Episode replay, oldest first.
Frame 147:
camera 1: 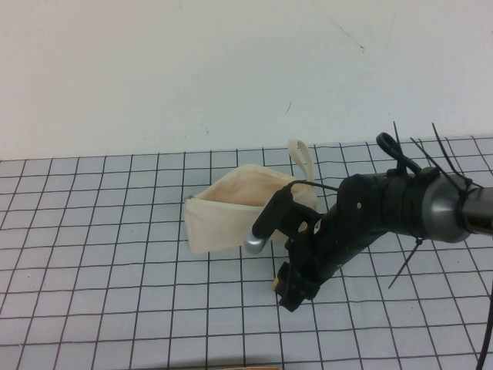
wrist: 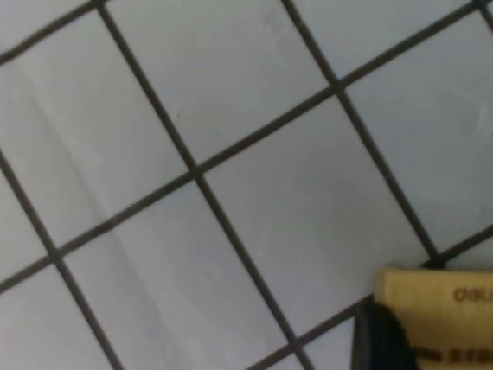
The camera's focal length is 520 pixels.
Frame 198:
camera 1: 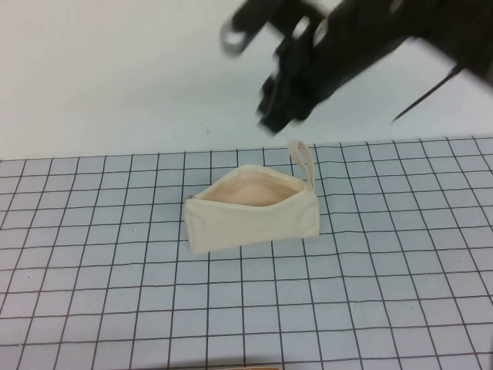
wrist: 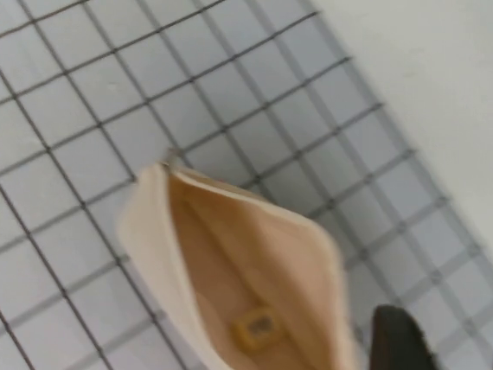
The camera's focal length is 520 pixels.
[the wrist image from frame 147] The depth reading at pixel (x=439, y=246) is 0.14 meters.
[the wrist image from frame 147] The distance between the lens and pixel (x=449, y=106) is 0.14 meters.
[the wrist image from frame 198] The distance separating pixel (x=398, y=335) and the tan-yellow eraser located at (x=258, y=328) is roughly 0.28 meters.
